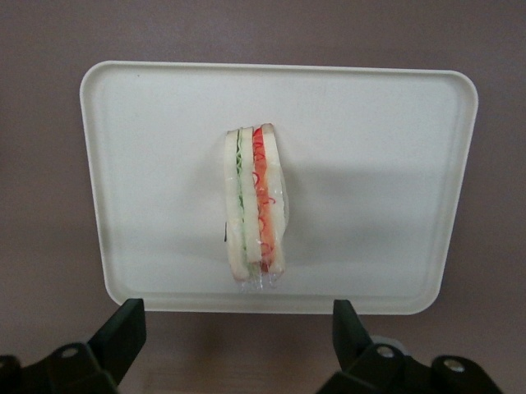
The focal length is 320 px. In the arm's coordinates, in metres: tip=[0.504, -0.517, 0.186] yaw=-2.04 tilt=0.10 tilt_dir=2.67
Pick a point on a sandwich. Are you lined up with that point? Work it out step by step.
Sandwich: pixel (256, 206)
Spot straight below the gripper: (249, 236)
Error right in the picture: about 0.006 m
Error up in the picture: about 0.020 m
Picture right, in the arm's axes = (cos(yaw), sin(yaw)) = (cos(-2.04), sin(-2.04)) = (-0.452, -0.892)
Picture up, in the arm's axes = (-sin(yaw), cos(yaw)) = (0.892, -0.452)
Move = error right * picture right + error up * picture up = 0.006 * (-0.452, -0.892) + 0.020 * (0.892, -0.452) = (0.015, -0.014) m
New position = tip + move = (0.504, -0.517) + (0.015, -0.014) = (0.519, -0.531) m
Distance to move = sqrt(0.015^2 + (-0.014)^2) = 0.021 m
Lined up (within 0.02 m)? 0.021 >= 0.02, so no
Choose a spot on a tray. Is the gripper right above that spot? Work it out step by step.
Tray: pixel (371, 107)
Spot straight below the gripper: (249, 236)
Error right in the picture: about 0.118 m
Error up in the picture: about 0.098 m
Picture right, in the arm's axes = (cos(yaw), sin(yaw)) = (cos(-2.04), sin(-2.04)) = (-0.452, -0.892)
Picture up, in the arm's axes = (-sin(yaw), cos(yaw)) = (0.892, -0.452)
Move = error right * picture right + error up * picture up = 0.118 * (-0.452, -0.892) + 0.098 * (0.892, -0.452) = (0.034, -0.150) m
New position = tip + move = (0.504, -0.517) + (0.034, -0.150) = (0.538, -0.667) m
Distance to move = sqrt(0.034^2 + (-0.150)^2) = 0.154 m
Lined up (within 0.02 m)? 0.154 >= 0.02, so no
